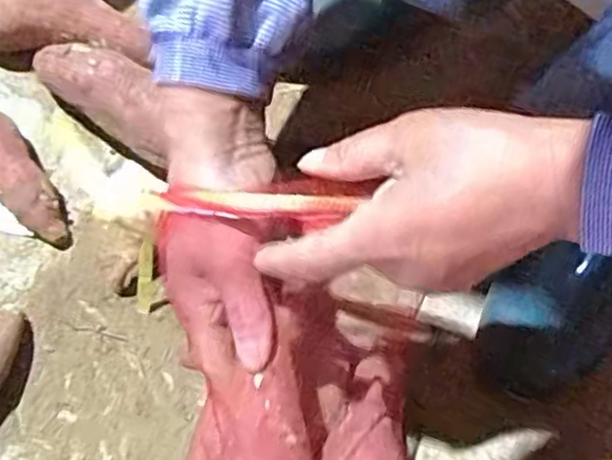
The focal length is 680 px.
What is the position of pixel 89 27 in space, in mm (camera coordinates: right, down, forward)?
(-164, -152, 526)

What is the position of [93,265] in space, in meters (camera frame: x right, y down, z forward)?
(-0.155, 0.027, 0.501)

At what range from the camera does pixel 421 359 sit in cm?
47.0

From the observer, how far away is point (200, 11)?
32.1 cm

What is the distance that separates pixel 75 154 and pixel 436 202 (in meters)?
0.354

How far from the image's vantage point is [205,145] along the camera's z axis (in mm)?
335

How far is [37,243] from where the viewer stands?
20.05 inches

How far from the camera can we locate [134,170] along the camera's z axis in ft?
1.717

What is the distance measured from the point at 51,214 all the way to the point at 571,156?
37.0 cm

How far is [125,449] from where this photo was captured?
1.500ft

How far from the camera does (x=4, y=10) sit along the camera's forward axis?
512 mm

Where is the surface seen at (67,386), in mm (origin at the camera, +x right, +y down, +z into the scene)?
(-164, 109, 472)

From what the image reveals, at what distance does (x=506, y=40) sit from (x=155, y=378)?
0.396 m

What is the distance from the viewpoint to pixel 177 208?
33.0cm

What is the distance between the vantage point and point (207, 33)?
323 millimetres

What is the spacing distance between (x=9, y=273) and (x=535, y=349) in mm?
380
